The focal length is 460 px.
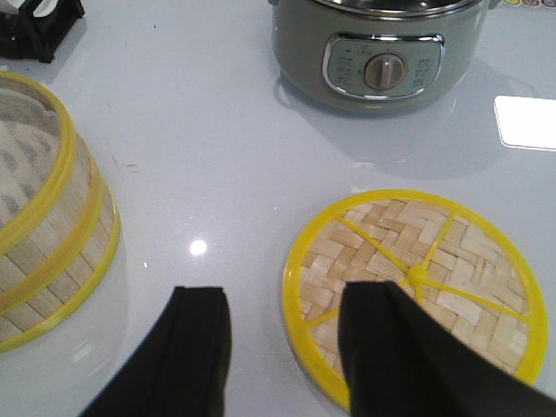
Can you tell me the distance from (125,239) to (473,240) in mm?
328

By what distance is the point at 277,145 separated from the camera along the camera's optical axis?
0.522 meters

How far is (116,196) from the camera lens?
0.481 meters

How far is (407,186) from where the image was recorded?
0.487 m

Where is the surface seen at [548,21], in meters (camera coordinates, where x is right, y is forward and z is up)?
(0.390, 0.658, 0.270)

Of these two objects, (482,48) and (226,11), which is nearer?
(482,48)

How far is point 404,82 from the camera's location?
47.2cm

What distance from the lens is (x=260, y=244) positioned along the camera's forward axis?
0.447 meters

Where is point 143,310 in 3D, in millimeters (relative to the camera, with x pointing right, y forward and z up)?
(-119, 408, -90)

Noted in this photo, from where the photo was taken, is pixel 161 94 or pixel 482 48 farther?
pixel 482 48

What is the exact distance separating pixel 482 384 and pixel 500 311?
1.125 ft

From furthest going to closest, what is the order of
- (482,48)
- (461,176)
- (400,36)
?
1. (482,48)
2. (461,176)
3. (400,36)

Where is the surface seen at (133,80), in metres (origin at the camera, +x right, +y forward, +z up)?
(-0.188, 0.591, 0.166)

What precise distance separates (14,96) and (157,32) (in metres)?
0.298

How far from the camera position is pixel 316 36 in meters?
0.466

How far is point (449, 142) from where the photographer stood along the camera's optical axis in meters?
0.522

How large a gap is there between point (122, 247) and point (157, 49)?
31.5cm

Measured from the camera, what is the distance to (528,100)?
0.561 m

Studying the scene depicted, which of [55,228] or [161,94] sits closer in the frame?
[55,228]

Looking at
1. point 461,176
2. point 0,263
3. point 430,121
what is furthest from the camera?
point 430,121

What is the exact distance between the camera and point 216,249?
44.4 centimetres

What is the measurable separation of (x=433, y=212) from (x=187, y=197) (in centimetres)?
24.8

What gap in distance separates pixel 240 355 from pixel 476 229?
0.242 m
